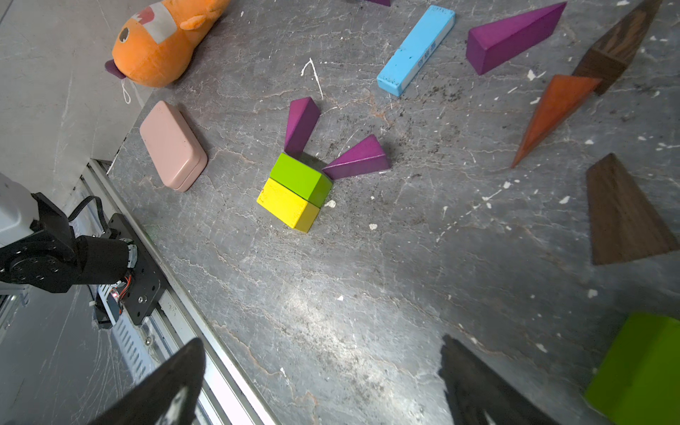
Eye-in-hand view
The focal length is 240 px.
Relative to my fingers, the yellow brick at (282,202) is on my left.
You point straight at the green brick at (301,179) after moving three centimetres to the left and one centimetre up.
